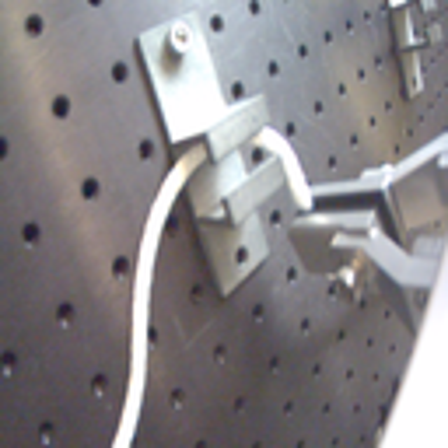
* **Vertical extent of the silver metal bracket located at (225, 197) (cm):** 3
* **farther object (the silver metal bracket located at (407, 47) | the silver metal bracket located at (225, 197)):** silver metal bracket located at (407, 47)
